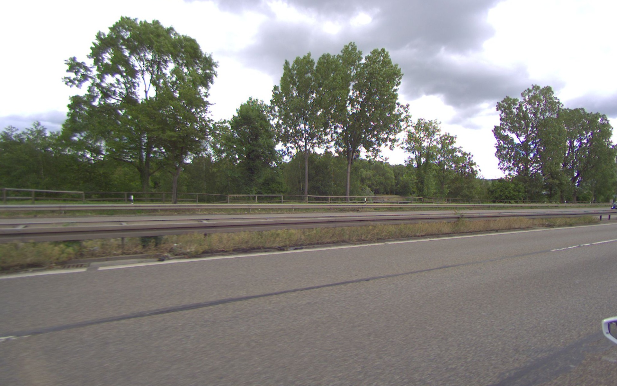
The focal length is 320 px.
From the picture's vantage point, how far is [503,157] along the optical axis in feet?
219

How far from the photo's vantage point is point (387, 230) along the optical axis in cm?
1139

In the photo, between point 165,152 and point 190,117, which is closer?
point 190,117

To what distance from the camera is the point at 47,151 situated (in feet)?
86.4

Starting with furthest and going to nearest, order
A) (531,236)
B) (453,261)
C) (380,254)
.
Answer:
(531,236), (380,254), (453,261)

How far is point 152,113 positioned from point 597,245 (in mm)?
23881

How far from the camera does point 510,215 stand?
16255 mm

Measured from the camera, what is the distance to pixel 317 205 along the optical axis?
29.7 metres

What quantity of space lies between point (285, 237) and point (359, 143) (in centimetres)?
3091

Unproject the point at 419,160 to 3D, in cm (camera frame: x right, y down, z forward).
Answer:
(1671, -506, 4873)

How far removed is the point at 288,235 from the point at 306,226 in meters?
1.20

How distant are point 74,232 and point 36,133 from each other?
94.0 ft

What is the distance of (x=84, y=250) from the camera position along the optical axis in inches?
283

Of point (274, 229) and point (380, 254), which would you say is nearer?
point (380, 254)

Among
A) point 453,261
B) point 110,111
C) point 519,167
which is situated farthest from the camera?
point 519,167

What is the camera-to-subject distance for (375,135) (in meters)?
35.5

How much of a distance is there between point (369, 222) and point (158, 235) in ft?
22.5

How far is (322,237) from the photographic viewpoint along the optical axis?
987cm

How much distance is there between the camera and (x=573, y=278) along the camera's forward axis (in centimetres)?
594

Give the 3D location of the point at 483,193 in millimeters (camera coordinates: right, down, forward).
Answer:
(36198, -295, 66479)

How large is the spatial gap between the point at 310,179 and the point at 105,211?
24.9 meters

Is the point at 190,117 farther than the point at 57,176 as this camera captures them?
No

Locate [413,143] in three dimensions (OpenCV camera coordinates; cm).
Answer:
(1540, -742, 4758)
